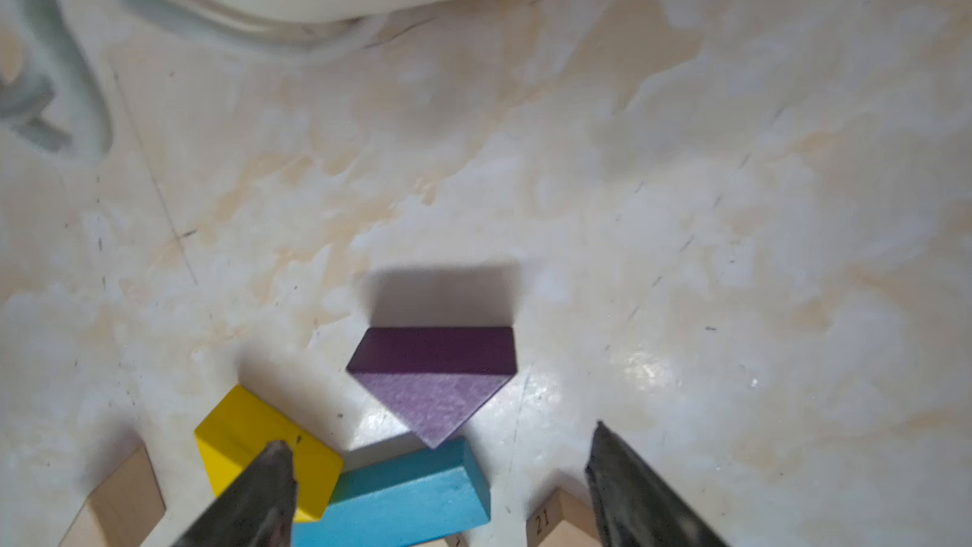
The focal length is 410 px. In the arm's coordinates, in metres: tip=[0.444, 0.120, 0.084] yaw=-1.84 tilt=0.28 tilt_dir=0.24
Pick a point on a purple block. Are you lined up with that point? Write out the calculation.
Purple block: pixel (433, 373)
Spot straight below the gripper: (464, 358)
Gap right in the image ≈ -0.009 m
Gap up in the image ≈ -0.004 m
Image right, in the arm's axes = (cos(yaw), sin(yaw)) = (cos(-1.84), sin(-1.84)) = (-0.266, -0.964)
Image up, in the arm's axes = (-sin(yaw), cos(yaw)) = (0.964, -0.266)
Move = gap right * image right + gap up * image up = -0.009 * (-0.266, -0.964) + (-0.004) * (0.964, -0.266) = (-0.001, 0.010) m
Target = tip + move = (0.444, 0.120) + (-0.001, 0.010) = (0.443, 0.130) m
Length of the move = sqrt((-0.001)^2 + 0.010^2) = 0.010 m
Lined up (within 0.02 m)? 0.010 < 0.02, so yes
